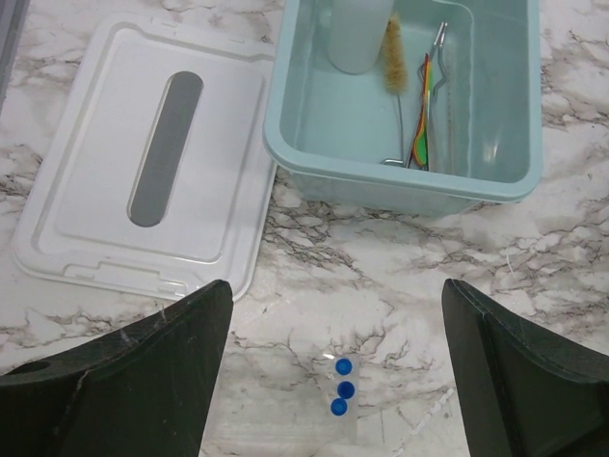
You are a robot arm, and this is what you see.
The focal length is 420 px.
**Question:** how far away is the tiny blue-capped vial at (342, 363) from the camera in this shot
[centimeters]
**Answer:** 32.7

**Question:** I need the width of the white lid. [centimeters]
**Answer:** 21.2

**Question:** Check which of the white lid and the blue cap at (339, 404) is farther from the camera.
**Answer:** white lid

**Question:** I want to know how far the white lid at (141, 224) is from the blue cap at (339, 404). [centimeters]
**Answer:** 24.7

